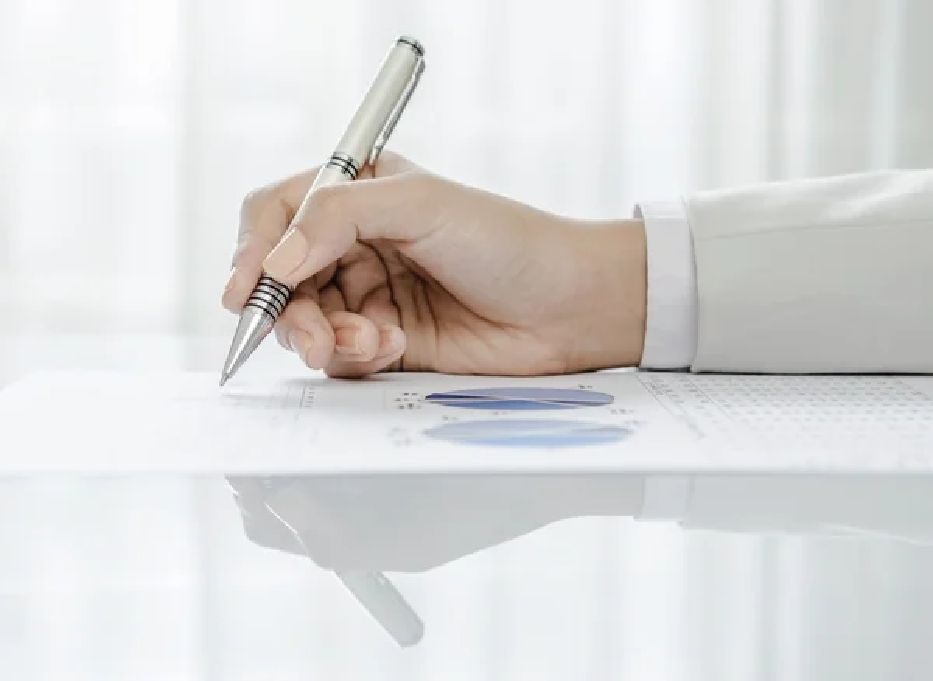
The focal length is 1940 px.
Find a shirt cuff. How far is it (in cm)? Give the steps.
Position in the image: (669, 286)
Opposite edges: (666, 201), (672, 369)
Apparent size = √((672 − 666)² + (369 − 201)²) = 168 px
Actual size ≈ 5.9 cm
Distance = focal length × actual size / apparent size = 1940 × 5.9 / 168 = 68.1 cm
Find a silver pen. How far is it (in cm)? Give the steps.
Position in the image: (333, 173)
Opposite edges: (221, 384), (417, 42)
Apparent size = √((417 − 221)² + (384 − 42)²) = 394 px
Actual size ≈ 13.8 cm
Distance = focal length × actual size / apparent size = 1940 × 13.8 / 394 = 67.9 cm
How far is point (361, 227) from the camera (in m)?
0.654
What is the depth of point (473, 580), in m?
0.422
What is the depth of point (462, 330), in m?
0.695
